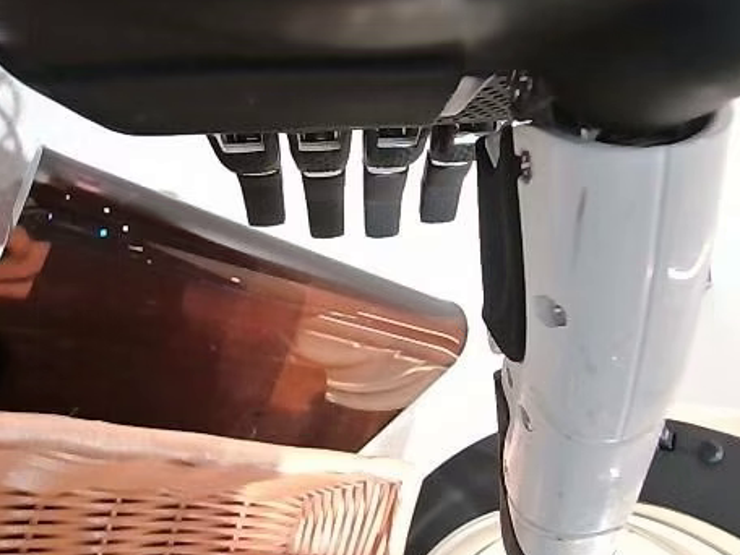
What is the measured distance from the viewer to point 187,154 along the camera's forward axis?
48.1 cm

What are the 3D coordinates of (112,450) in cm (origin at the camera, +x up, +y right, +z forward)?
(-6.5, -9.6, 19.1)

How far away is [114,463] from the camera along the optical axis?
7.80 inches

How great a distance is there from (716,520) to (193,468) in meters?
0.270

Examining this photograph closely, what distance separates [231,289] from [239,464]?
0.079 metres

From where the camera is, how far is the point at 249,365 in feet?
0.927

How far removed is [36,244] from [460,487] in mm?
307

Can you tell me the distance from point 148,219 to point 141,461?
0.316ft

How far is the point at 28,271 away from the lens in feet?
0.672

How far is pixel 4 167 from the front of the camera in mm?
398

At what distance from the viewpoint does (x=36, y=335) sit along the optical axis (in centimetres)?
22.6

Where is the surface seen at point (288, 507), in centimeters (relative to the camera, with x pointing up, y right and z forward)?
(-11.6, -4.2, 26.3)

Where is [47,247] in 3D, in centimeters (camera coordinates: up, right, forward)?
(1.2, -12.8, 20.1)

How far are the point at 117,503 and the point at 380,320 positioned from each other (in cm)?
15.1

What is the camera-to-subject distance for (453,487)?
37.5cm

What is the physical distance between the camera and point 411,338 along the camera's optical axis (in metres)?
0.302

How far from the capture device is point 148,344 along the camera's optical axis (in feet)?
0.826

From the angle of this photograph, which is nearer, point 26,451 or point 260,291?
point 26,451

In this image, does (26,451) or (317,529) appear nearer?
(26,451)

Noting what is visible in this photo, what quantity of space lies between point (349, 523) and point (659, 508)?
177mm
